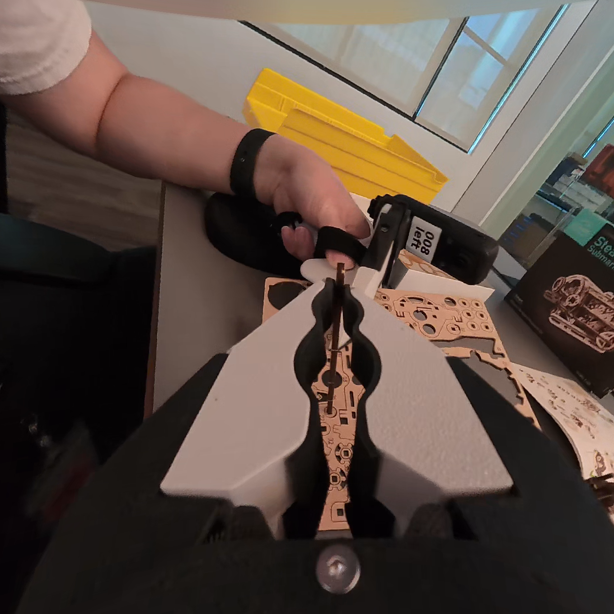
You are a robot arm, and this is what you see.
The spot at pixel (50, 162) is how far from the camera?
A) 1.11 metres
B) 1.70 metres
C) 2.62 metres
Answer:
B
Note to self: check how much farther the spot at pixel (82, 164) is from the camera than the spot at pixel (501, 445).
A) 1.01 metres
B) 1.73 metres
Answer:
B
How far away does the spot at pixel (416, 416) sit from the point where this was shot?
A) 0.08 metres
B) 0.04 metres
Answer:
A
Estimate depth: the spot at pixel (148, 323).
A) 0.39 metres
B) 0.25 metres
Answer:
A
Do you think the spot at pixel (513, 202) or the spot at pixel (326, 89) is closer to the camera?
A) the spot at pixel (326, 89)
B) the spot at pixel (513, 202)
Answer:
A
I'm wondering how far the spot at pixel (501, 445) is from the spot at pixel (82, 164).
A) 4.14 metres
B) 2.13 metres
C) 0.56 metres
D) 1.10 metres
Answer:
B
